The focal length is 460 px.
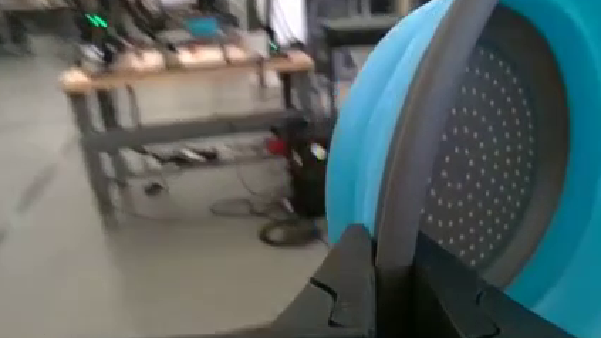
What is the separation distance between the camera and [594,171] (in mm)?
187

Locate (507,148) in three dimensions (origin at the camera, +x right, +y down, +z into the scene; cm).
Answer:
(8.4, -0.8, 17.8)

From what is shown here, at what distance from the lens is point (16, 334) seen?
187.6 cm

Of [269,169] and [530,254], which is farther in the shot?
[269,169]

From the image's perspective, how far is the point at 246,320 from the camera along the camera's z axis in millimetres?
1878

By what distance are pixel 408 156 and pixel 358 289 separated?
0.03m

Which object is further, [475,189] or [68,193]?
[68,193]

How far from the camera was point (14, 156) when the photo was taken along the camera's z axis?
3.67 m

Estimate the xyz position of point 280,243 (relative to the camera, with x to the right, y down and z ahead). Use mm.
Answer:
(-97, 383, 2397)

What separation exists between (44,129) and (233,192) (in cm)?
223.9

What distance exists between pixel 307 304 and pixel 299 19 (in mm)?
3427

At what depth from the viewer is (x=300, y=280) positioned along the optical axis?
2.10m

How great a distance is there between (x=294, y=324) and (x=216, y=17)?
9.028 feet

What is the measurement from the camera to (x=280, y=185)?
2940 millimetres

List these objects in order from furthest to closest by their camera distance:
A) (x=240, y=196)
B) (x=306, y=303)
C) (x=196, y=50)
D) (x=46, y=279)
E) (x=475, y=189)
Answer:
(x=240, y=196)
(x=196, y=50)
(x=46, y=279)
(x=475, y=189)
(x=306, y=303)

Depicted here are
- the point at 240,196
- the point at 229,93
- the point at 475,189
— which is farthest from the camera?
the point at 229,93

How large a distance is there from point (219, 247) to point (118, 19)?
4.831 ft

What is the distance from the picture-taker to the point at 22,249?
8.042 feet

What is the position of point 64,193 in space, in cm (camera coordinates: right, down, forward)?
(-148.1, 15.6, 304.5)

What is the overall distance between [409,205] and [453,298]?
23 mm

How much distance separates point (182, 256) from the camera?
234.7cm

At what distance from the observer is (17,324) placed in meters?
1.93

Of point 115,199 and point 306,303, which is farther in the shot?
point 115,199
